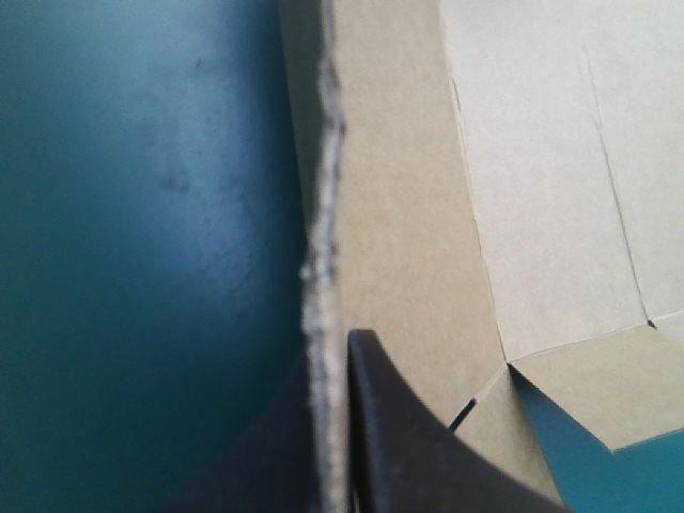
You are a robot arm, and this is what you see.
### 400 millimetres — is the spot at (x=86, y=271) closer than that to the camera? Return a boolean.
True

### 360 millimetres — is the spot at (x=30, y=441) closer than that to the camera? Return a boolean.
True

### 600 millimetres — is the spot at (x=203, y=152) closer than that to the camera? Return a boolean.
True

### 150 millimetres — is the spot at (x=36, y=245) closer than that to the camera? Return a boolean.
False

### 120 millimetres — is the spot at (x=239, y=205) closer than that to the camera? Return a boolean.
False

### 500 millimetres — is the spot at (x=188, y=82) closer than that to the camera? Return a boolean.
True

